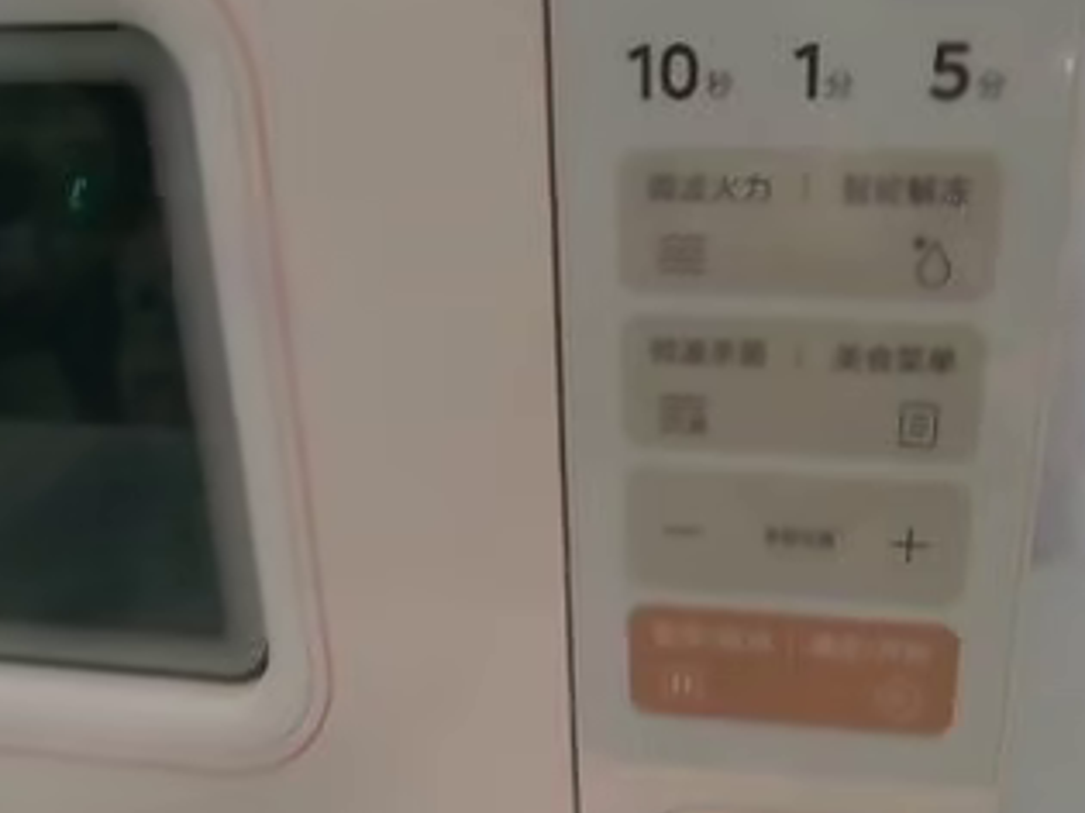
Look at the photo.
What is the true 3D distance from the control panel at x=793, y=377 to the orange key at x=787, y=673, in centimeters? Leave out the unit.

5.5

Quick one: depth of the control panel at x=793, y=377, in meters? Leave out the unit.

0.222

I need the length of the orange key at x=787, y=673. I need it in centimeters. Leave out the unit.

5.9

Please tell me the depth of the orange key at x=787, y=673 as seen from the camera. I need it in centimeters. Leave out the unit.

24.6

